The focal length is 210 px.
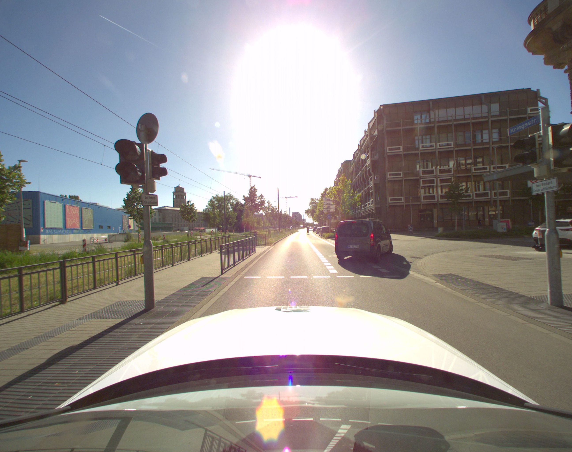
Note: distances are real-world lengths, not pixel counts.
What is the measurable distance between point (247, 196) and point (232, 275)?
14.0 m

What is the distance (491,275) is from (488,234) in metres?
18.4

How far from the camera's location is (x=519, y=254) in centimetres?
881

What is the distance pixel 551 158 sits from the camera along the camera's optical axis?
688cm

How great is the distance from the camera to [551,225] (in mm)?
11094

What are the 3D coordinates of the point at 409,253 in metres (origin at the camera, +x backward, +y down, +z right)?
(-10.94, 1.46, 6.12)

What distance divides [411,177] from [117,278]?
37808 mm

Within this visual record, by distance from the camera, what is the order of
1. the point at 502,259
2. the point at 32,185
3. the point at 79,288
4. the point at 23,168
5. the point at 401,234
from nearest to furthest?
the point at 79,288 → the point at 502,259 → the point at 23,168 → the point at 32,185 → the point at 401,234

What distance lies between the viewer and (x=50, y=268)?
14.7 feet

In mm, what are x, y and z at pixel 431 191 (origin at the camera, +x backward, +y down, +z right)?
(-34960, -5326, 23199)

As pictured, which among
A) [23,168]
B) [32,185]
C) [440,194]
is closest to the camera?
[23,168]

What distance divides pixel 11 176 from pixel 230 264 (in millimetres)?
12120

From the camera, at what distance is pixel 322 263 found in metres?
8.63

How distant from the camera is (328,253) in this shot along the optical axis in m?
11.9

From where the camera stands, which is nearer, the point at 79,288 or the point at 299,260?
the point at 79,288

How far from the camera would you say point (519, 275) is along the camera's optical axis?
5873 millimetres

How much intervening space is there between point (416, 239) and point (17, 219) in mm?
54221

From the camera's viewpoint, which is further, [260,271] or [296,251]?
[296,251]

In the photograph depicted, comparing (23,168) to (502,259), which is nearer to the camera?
(502,259)

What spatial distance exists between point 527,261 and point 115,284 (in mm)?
13263

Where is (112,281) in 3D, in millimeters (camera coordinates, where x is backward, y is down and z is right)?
(-6951, 1823, -5750)

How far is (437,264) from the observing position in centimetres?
780

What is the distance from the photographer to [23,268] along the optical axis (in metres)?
9.81
